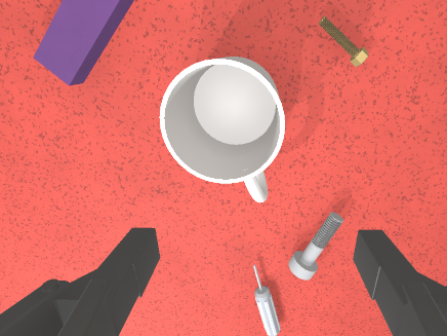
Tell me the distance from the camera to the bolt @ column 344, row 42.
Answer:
21.6 centimetres.
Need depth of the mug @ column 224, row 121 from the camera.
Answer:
26.2 centimetres.
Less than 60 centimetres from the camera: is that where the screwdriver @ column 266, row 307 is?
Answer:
Yep.
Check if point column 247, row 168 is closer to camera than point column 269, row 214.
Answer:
Yep.
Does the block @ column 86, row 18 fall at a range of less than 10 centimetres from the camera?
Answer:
Nope.
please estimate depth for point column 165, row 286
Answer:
36.1 centimetres.
